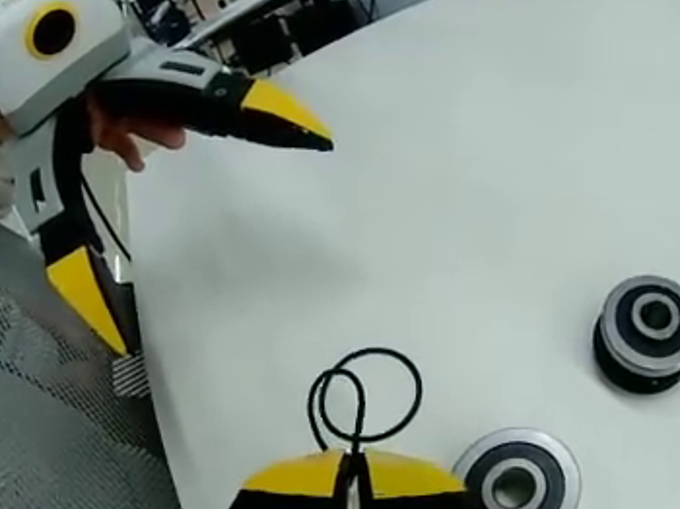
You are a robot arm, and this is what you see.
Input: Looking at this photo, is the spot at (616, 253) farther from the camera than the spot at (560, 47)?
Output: No
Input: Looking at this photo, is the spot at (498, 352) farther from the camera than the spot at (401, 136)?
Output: No
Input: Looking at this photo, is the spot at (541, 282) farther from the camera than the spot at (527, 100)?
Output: No
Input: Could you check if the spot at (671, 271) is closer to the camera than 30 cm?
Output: Yes
